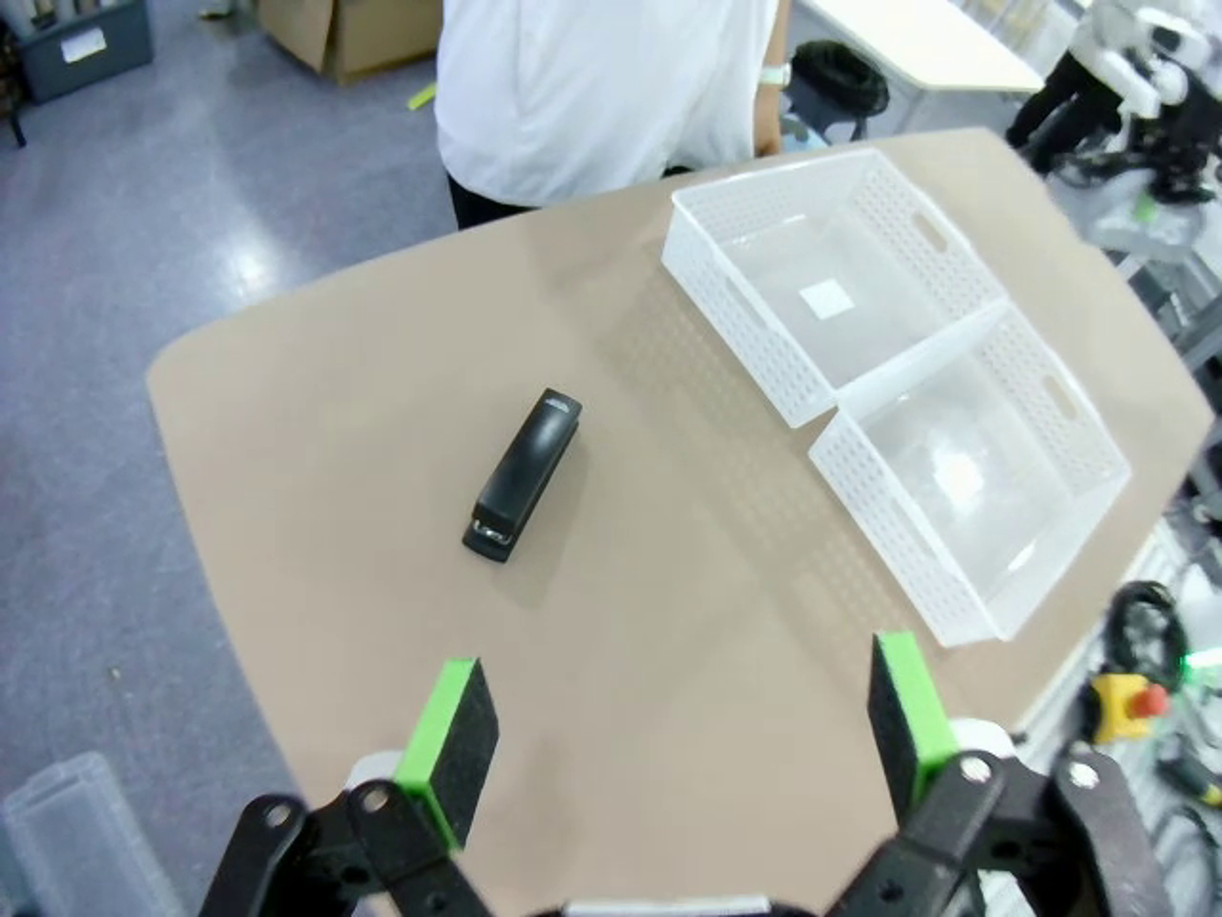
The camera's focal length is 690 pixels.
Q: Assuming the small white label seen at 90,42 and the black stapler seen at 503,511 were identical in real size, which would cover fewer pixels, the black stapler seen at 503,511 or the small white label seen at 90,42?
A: the small white label
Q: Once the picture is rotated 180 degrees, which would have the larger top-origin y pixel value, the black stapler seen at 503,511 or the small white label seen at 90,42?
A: the small white label
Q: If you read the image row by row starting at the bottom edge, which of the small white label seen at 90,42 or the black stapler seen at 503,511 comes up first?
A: the black stapler
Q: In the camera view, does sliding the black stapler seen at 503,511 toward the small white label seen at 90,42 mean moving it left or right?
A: left
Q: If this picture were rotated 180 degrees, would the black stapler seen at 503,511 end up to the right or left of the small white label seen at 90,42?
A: left
